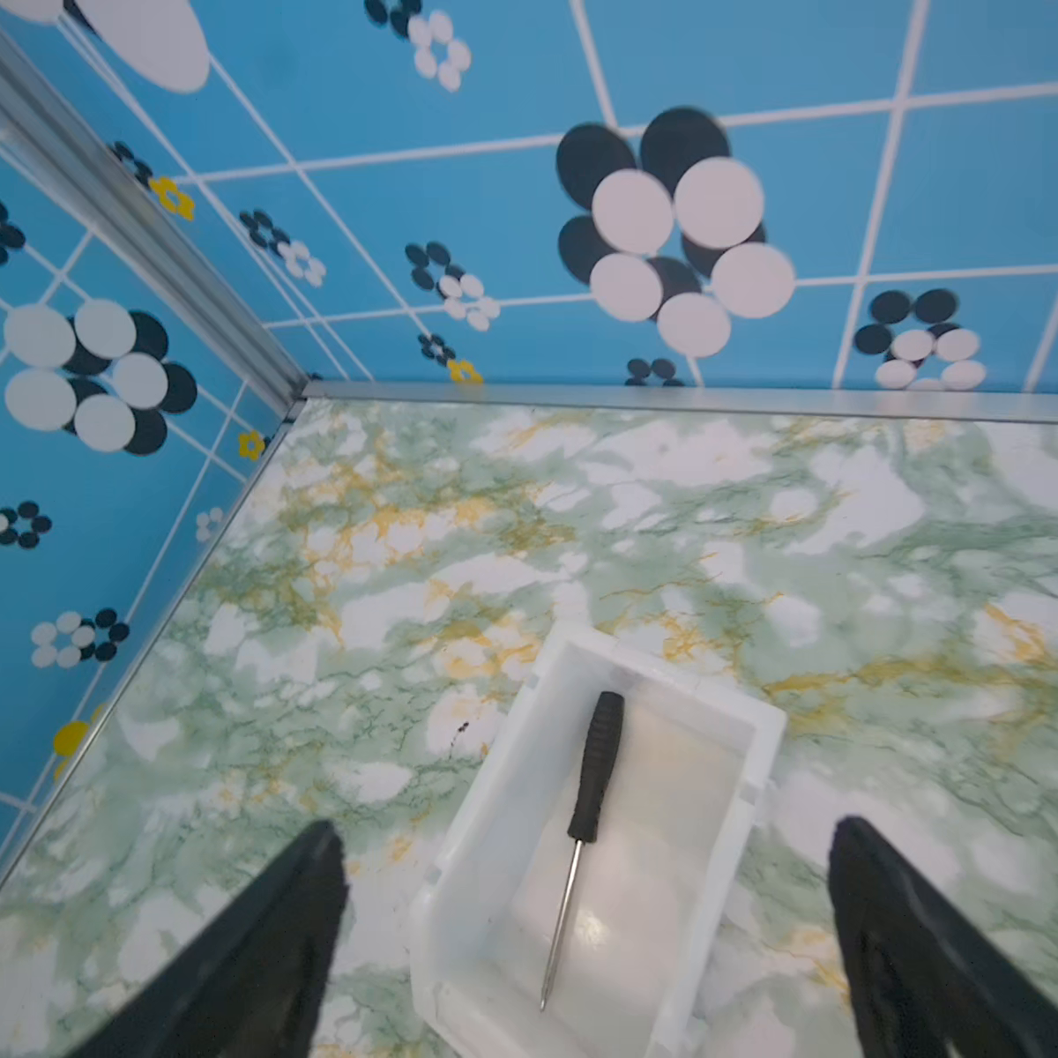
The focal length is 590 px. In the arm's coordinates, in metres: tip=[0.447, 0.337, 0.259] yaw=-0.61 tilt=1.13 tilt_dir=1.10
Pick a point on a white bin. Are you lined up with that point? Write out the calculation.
White bin: at (497, 935)
Spot straight below the gripper: (692, 930)
Error right in the image ≈ -0.110 m
Error up in the image ≈ 0.006 m
Image right, in the arm's axes = (cos(yaw), sin(yaw)) = (cos(-0.61), sin(-0.61)) = (0.820, -0.573)
Image up, in the arm's axes = (-sin(yaw), cos(yaw)) = (0.573, 0.820)
Move = error right × image right + error up × image up = -0.110 × (0.820, -0.573) + 0.006 × (0.573, 0.820) = (-0.087, 0.068) m
Goal = tip + move = (0.447, 0.337) + (-0.087, 0.068) = (0.360, 0.405) m
Distance to move = √((-0.087)² + 0.068²) = 0.110 m
Lined up (within 0.02 m)? 0.110 ≥ 0.02, so no
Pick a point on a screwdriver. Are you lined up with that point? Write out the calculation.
Screwdriver: at (609, 707)
Spot straight below the gripper: (692, 930)
Error right in the image ≈ -0.039 m
Error up in the image ≈ 0.105 m
Image right, in the arm's axes = (cos(yaw), sin(yaw)) = (cos(-0.61), sin(-0.61)) = (0.820, -0.573)
Image up, in the arm's axes = (-sin(yaw), cos(yaw)) = (0.573, 0.820)
Move = error right × image right + error up × image up = -0.039 × (0.820, -0.573) + 0.105 × (0.573, 0.820) = (0.028, 0.108) m
Goal = tip + move = (0.447, 0.337) + (0.028, 0.108) = (0.475, 0.445) m
Distance to move = √(0.028² + 0.108²) = 0.112 m
Lined up (within 0.02 m)? 0.112 ≥ 0.02, so no
